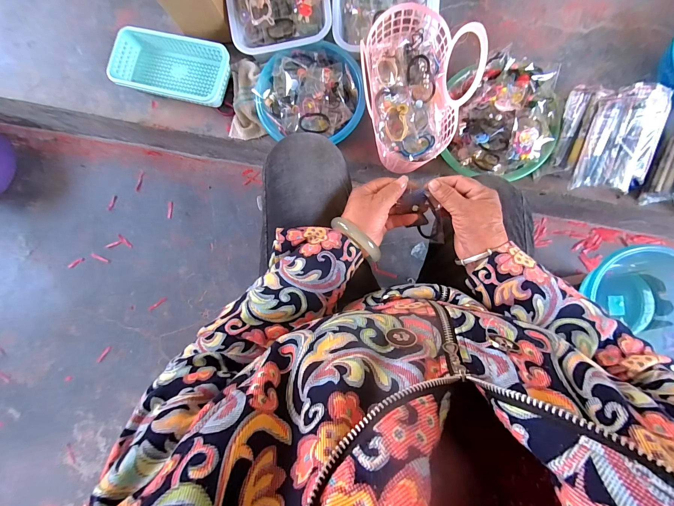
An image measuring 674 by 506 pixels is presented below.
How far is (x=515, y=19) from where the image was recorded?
0.66 m

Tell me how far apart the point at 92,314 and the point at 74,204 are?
33.6 cm

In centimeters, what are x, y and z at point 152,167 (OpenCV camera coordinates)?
(-55.4, -25.7, 89.7)

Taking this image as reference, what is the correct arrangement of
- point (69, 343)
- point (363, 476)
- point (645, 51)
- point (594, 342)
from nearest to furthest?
point (363, 476) < point (594, 342) < point (645, 51) < point (69, 343)

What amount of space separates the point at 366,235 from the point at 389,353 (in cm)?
16.1

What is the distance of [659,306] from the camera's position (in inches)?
24.31

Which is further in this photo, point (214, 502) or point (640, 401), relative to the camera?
point (640, 401)

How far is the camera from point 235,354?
0.30 metres

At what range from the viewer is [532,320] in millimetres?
315

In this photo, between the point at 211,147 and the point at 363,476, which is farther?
the point at 211,147

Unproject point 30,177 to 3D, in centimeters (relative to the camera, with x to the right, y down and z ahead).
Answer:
(-94.6, -23.2, 92.2)

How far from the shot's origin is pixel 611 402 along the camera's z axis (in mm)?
180

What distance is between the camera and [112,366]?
0.90 meters

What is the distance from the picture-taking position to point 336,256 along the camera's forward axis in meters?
0.34

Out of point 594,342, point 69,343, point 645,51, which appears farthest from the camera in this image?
point 69,343

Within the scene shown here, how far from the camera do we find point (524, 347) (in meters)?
0.23

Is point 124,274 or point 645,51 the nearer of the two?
point 645,51

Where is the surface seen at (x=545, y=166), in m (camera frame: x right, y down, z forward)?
(0.431, -0.179, 0.620)

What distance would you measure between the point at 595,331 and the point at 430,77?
1.561 ft

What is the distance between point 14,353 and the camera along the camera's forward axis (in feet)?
2.96

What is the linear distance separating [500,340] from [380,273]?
628mm

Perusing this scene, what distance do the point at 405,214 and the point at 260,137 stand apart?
0.46 metres

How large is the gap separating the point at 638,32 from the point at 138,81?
3.732 ft
